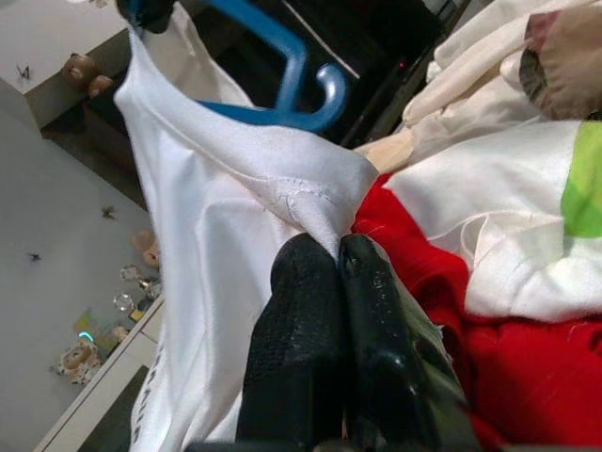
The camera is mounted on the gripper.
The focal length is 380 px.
The range from the camera to pixel (524,347) is 12.8 cm.
The range from the camera to pixel (126,371) is 100.0 cm.
The range from the camera to pixel (555,166) is 17.3 cm.
The range from the camera to pixel (580,319) is 12.8 cm.
